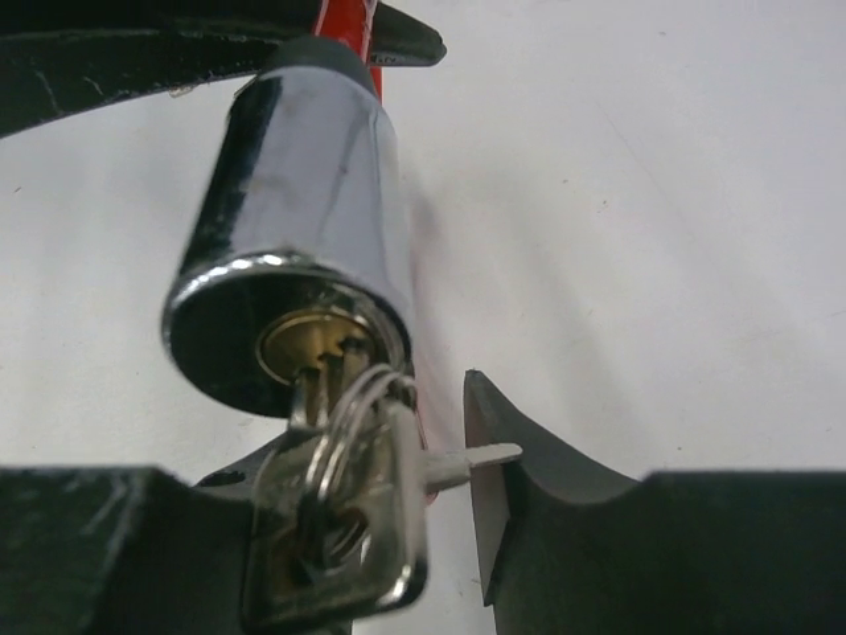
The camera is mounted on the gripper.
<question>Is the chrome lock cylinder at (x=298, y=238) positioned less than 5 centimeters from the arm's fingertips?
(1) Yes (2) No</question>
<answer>2</answer>
